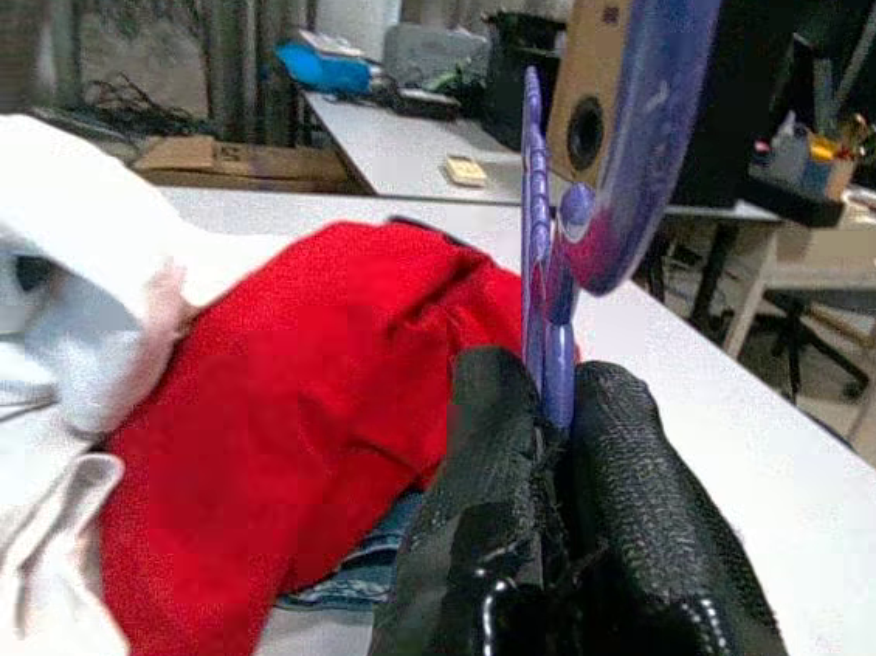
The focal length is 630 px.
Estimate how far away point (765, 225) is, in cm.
104.5
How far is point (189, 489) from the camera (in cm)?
23.6
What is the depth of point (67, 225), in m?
0.223
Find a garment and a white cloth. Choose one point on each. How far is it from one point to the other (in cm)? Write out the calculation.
Garment: at (290, 419), depth ≈ 24.9 cm
White cloth: at (140, 272), depth ≈ 22.7 cm
Gap in the image plane ≈ 7.3 cm
Depth gap = 24.9 − 22.7 = 2.2 cm
Total distance = √(gap in the image plane² + depth gap²) = √(7.3² + 2.2²) = 7.6 cm
